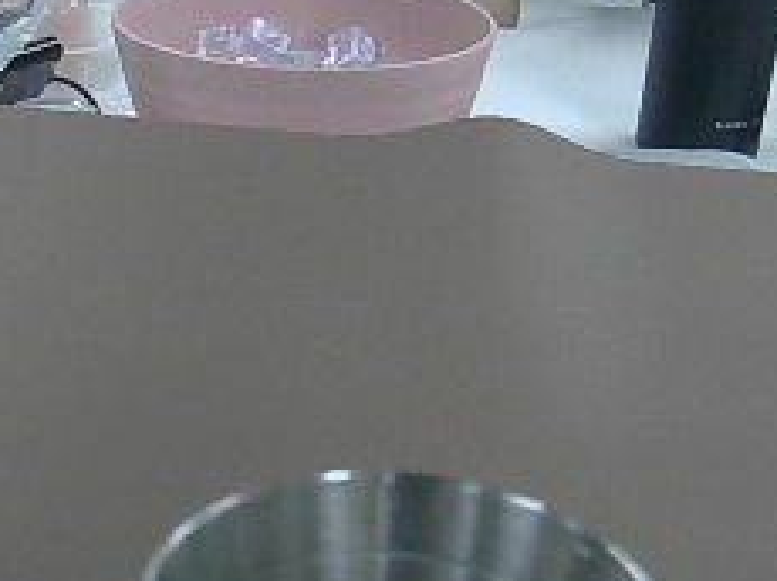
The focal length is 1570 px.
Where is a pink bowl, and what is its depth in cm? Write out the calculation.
Pixel: (160, 11)
Opposite edges: (115, 36), (486, 66)
Apparent span = √((486 - 115)² + (66 - 36)²) = 372 px
Actual span ≈ 17.9 cm
Distance = focal length × actual span / apparent span = 1570 × 17.9 / 372 = 75.5 cm
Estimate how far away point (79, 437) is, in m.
0.40
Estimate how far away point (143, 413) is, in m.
0.41
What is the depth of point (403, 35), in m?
0.85
